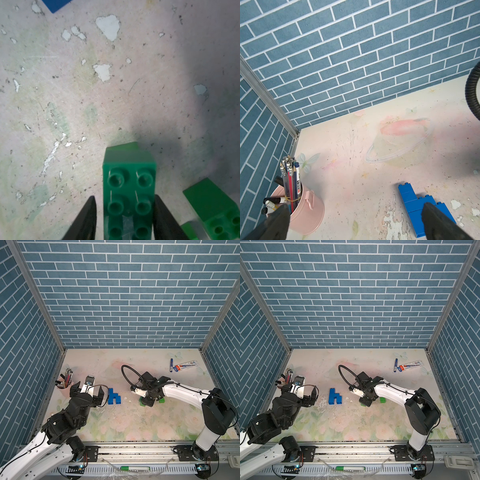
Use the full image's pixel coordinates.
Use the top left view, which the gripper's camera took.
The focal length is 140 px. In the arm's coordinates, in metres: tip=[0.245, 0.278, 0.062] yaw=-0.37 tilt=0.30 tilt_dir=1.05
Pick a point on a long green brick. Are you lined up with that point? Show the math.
Long green brick: at (129, 182)
Spot straight below the gripper: (121, 200)
Offset right in the image ≈ 0.004 m
Offset up in the image ≈ 0.021 m
Image right, in the arm's axes = (cos(yaw), sin(yaw)) = (cos(-0.37), sin(-0.37)) = (0.932, -0.362)
Image up, in the arm's axes = (-sin(yaw), cos(yaw)) = (0.362, 0.932)
Move = offset right × image right + offset up × image up = 0.004 × (0.932, -0.362) + 0.021 × (0.362, 0.932) = (0.011, 0.018) m
New position = tip + move = (0.245, 0.278) + (0.011, 0.018) = (0.256, 0.296) m
Distance to move = √(0.011² + 0.018²) = 0.021 m
Lined up (within 0.02 m)? 0.021 ≥ 0.02, so no
